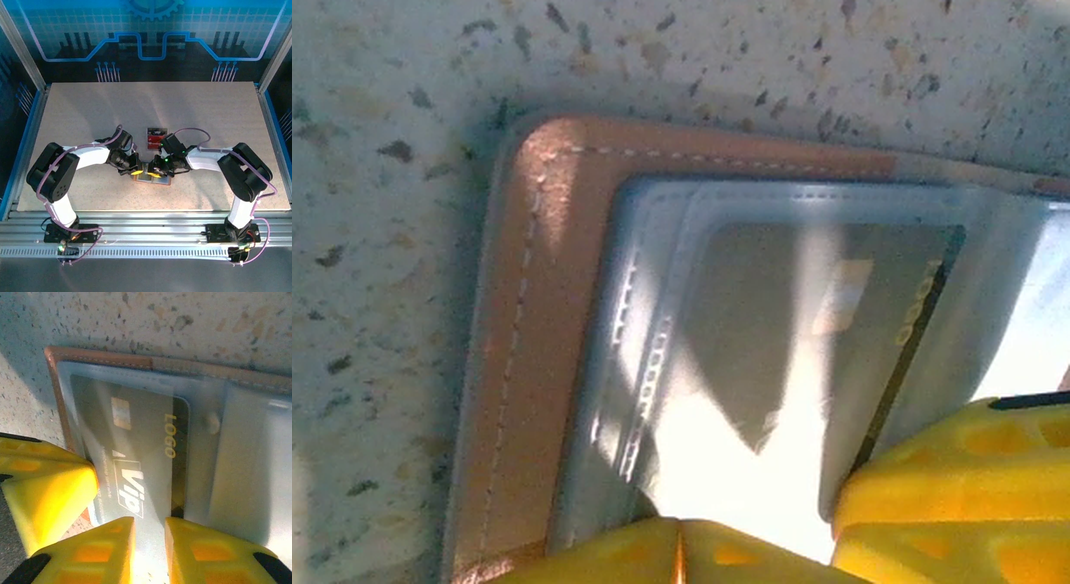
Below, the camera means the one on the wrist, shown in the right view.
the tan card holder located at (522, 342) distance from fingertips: 4 cm
